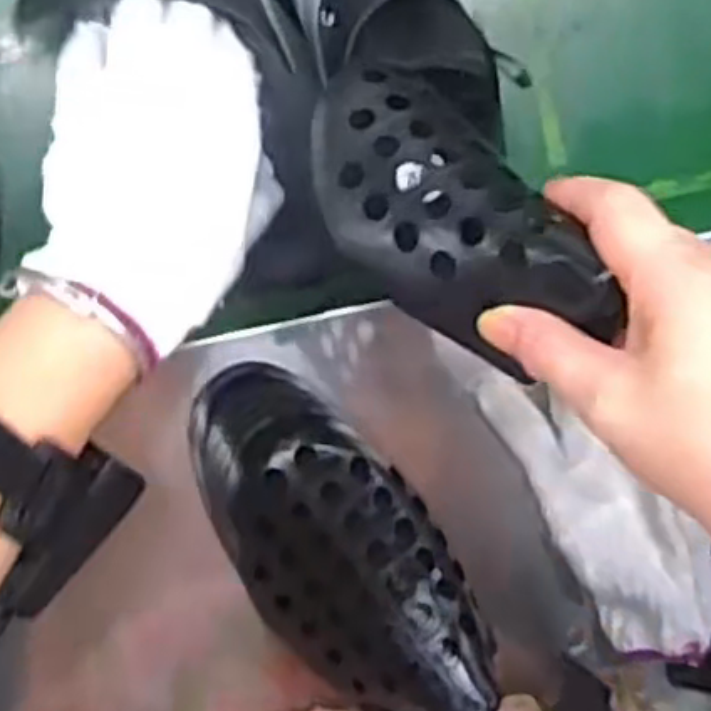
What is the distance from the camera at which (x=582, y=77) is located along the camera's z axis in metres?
0.62

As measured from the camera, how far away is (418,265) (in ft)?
1.32

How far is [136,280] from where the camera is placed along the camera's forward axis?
42.6 cm

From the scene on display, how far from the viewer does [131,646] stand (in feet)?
2.29

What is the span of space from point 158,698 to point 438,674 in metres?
0.24

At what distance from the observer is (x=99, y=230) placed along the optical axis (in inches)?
16.86

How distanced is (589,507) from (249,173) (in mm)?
282

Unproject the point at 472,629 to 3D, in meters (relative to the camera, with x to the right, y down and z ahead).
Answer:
(0.050, 0.119, 0.502)

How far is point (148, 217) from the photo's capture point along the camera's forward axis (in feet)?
1.44

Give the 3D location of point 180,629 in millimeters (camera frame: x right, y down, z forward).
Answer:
(-111, 171, 702)

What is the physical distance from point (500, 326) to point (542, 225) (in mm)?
38

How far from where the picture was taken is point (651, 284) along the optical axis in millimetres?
346

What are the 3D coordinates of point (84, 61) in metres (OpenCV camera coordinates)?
(-0.114, -0.124, 0.444)

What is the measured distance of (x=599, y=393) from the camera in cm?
35.5

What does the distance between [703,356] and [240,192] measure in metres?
0.20

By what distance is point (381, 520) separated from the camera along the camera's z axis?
19.19 inches

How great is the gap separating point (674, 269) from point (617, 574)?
0.31 m
